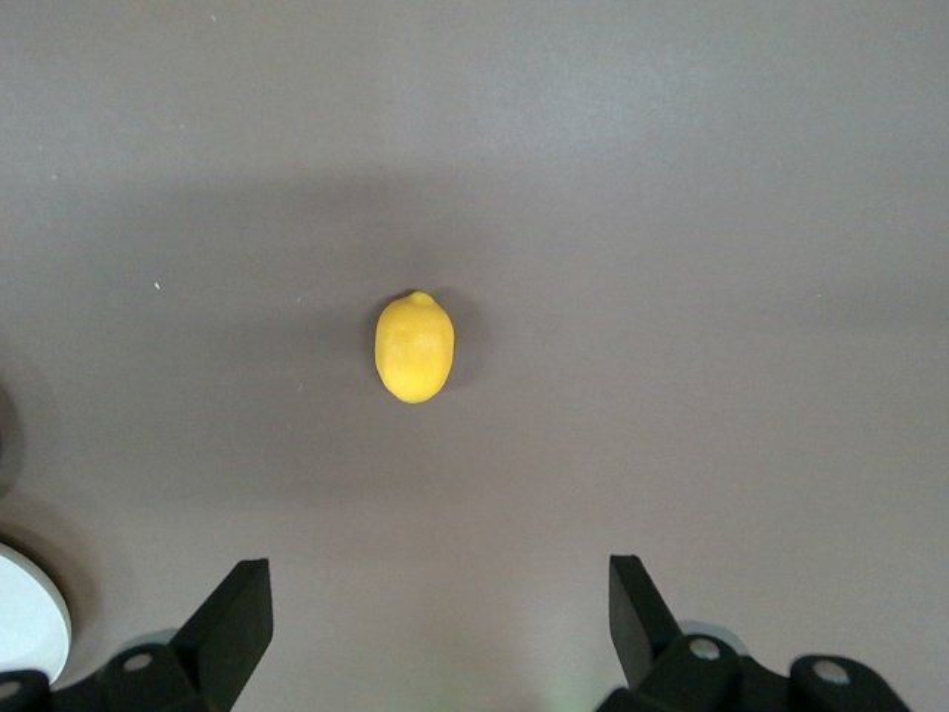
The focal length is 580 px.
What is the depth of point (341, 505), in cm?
55.2
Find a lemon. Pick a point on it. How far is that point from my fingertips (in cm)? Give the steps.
Where the fingertips would meet: pixel (440, 567), depth ≈ 16.4 cm
Lemon: pixel (412, 330), depth ≈ 44.5 cm
Ahead = object depth - fingertip depth = 44.5 - 16.4 = 28.1 cm
Right of the fingertips ≈ -4.0 cm
Down from the fingertips ≈ -8.2 cm
Total distance = √(ahead² + right² + down²) = √(28.1² + (-4.0)² + (-8.2)²) = 29.5 cm
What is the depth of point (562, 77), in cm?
42.6
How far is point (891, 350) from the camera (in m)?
0.502
